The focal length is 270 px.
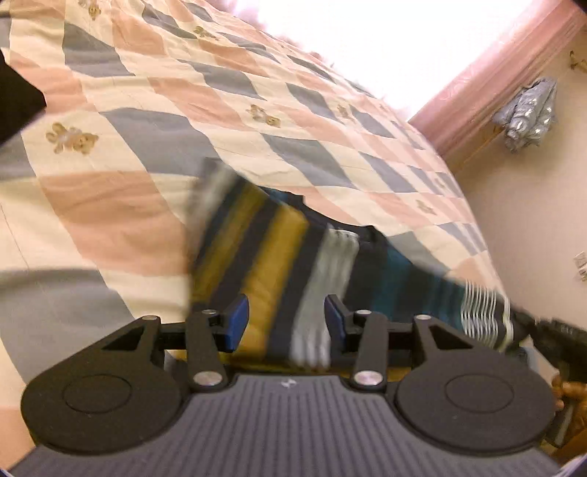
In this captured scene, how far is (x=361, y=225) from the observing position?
0.456 m

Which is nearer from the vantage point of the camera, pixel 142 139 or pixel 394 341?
pixel 394 341

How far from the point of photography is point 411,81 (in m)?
1.447

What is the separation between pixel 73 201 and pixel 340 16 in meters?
1.638

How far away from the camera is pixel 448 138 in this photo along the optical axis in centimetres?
166.9

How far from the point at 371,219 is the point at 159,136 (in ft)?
1.247

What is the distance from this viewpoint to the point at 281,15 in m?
1.200

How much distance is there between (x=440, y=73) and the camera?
4.464ft

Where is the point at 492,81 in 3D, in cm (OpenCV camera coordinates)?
(137.7, -103.9, 124.6)

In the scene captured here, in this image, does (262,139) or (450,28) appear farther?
(450,28)

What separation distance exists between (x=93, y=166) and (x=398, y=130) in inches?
40.53

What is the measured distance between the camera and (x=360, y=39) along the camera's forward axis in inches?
50.37

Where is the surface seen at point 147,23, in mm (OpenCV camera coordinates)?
(-324, -480, 418)

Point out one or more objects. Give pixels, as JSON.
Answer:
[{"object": "limp shirt", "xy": [279, 257]}]

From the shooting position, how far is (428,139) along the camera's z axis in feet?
5.658

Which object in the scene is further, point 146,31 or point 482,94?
point 482,94

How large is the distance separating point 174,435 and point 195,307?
0.635 ft

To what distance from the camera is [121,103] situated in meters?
0.301
